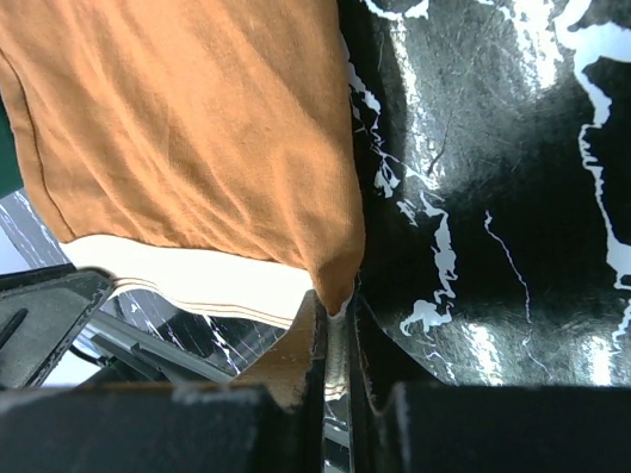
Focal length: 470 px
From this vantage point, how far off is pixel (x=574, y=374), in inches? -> Roughly 4.1 in from the viewpoint.
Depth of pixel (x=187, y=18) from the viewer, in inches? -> 4.4 in.
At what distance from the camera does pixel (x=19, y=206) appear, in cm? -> 46.3 cm or so.
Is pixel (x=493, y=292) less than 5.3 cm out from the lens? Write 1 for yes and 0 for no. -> 0
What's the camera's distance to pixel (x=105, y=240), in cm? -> 20.1 cm or so.
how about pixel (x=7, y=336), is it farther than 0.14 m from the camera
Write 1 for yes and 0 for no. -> 1
